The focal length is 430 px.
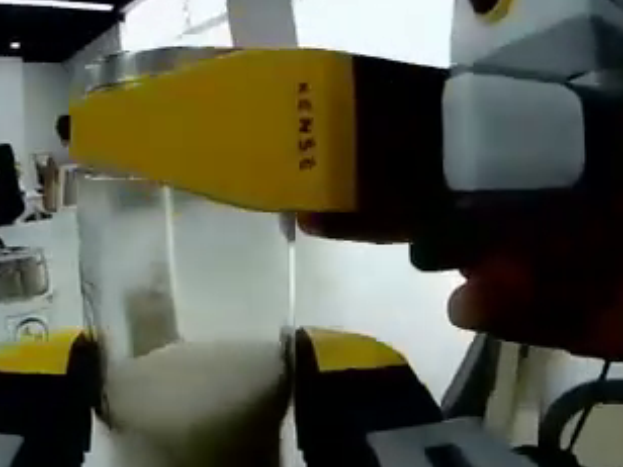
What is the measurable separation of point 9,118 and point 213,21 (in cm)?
294.3

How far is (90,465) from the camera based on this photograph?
15.1 centimetres

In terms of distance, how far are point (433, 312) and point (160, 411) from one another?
0.252m

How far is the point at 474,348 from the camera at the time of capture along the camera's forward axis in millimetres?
241

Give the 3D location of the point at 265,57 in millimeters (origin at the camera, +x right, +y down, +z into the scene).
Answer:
(-6, -25, 58)

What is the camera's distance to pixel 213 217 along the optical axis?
3.17 inches

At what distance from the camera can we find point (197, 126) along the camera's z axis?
0.060 metres

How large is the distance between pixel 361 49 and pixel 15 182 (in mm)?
2187

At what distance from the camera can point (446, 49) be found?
7.294 feet

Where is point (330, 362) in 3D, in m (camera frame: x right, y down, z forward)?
(0.006, 0.032, 0.101)

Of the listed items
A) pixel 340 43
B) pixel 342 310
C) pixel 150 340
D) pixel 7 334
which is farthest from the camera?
pixel 340 43

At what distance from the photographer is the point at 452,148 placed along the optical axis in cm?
6.9

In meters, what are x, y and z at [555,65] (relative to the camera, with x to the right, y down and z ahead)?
(0.074, -0.042, 0.103)

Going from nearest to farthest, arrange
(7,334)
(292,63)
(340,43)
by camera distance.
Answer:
1. (292,63)
2. (7,334)
3. (340,43)

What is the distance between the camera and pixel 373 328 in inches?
11.54

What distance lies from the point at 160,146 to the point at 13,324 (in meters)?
0.181

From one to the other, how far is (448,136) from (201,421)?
76mm

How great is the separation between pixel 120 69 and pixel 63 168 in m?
2.698

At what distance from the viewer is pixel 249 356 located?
0.293 ft

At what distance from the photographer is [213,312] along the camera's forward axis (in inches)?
3.32

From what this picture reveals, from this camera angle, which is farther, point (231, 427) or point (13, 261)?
point (13, 261)
